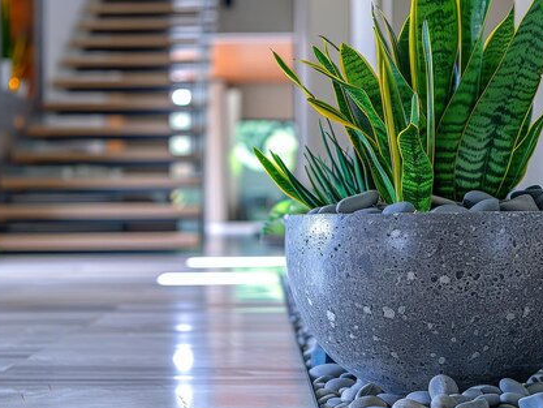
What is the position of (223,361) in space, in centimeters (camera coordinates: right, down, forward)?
(-8, 27, 154)

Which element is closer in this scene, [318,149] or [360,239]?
[360,239]

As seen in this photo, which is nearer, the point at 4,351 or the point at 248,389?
the point at 248,389

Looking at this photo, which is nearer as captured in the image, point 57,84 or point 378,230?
point 378,230

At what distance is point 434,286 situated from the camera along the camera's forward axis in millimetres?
1129

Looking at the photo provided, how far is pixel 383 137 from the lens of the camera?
126 cm

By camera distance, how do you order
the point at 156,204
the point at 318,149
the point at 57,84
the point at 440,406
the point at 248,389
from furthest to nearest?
the point at 57,84, the point at 156,204, the point at 318,149, the point at 248,389, the point at 440,406

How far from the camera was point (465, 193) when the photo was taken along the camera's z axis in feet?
4.11

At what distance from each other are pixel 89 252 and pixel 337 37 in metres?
2.27

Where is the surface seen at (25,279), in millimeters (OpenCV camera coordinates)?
(-932, 287, 3358)

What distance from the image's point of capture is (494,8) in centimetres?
218

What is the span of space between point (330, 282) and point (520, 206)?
0.27 meters

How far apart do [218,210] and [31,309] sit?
899cm

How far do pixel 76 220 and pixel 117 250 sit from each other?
1.22 ft

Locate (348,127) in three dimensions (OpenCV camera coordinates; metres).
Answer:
(0.11, -0.11, 1.30)

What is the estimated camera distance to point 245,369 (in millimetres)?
1462

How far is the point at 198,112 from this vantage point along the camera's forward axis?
5467 mm

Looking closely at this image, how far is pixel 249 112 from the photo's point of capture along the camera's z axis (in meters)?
12.4

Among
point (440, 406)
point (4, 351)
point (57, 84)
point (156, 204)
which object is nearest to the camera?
point (440, 406)

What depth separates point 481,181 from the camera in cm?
126

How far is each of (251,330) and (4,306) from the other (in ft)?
2.80

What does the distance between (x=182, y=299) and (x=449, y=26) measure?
5.05ft

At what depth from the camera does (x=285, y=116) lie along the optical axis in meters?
12.4
